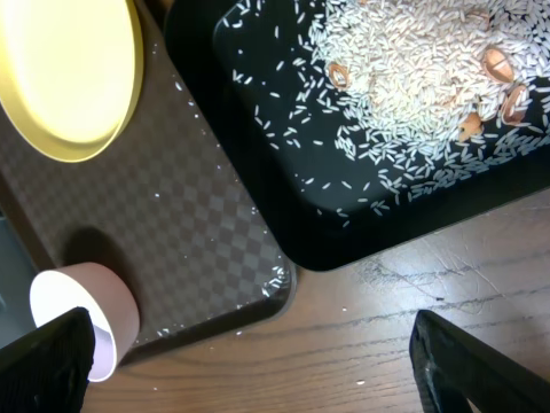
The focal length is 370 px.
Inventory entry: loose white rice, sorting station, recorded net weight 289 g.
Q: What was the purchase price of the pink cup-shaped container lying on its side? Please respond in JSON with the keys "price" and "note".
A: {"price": null, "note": "The purchase price cannot be determined from the photo."}
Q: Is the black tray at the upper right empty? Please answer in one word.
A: No
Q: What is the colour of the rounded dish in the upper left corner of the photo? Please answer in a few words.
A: Pale yellow.
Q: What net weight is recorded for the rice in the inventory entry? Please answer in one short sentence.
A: The recorded net weight of the rice is 289 g.
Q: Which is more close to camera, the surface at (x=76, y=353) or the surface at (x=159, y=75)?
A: the surface at (x=76, y=353)
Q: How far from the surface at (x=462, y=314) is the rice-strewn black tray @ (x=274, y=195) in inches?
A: 5.5 inches
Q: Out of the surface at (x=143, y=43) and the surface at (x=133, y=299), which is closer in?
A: the surface at (x=143, y=43)
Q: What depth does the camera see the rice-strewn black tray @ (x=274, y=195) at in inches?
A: 9.9 inches
